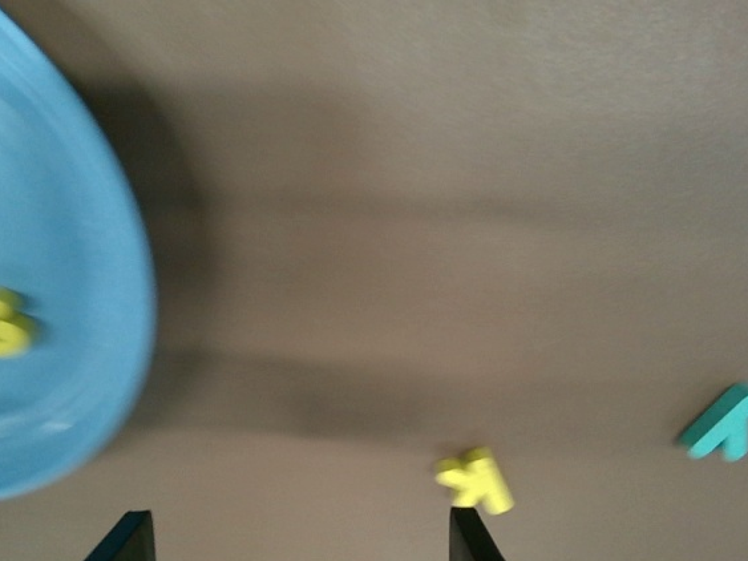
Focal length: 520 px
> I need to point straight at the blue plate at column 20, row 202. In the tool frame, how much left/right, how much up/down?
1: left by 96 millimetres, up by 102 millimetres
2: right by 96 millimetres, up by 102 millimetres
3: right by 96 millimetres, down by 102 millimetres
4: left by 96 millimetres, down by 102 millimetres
1
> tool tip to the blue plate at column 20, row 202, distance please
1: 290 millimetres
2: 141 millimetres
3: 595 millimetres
2
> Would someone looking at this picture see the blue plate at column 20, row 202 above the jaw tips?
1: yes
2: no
1
